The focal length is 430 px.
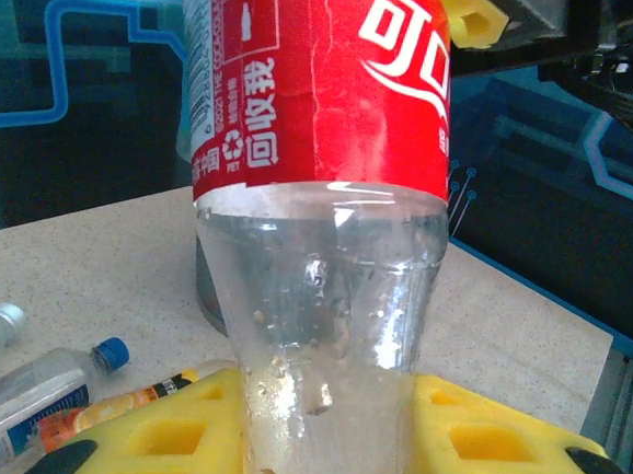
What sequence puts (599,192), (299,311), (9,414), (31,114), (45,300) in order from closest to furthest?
(299,311) < (9,414) < (45,300) < (31,114) < (599,192)

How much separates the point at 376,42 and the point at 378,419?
64mm

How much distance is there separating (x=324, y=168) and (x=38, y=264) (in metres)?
0.589

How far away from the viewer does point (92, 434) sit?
0.065 m

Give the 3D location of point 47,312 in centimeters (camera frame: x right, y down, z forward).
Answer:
(-30.3, 8.5, 47.9)

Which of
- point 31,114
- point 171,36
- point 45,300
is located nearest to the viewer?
point 45,300

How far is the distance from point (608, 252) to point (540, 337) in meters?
0.200

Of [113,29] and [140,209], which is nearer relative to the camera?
[113,29]

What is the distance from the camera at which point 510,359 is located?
57.7 cm

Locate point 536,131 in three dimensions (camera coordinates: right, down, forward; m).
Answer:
(0.370, -0.177, 0.712)

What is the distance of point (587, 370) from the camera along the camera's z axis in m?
0.592

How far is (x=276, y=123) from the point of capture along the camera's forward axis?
7.1cm

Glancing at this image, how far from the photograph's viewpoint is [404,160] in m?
0.075

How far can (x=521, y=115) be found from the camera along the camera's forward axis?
28.30 inches

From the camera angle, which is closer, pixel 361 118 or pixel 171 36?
pixel 361 118

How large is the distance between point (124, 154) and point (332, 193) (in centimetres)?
67.6

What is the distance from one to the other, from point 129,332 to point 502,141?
666 mm

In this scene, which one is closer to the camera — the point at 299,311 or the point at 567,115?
the point at 299,311

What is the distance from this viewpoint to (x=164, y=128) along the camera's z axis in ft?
2.283

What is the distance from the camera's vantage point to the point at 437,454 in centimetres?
5.9

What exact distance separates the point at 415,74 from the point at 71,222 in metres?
0.664

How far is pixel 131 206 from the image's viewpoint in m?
0.694

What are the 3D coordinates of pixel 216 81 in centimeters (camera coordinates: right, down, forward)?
(-1.8, -2.8, 7.6)
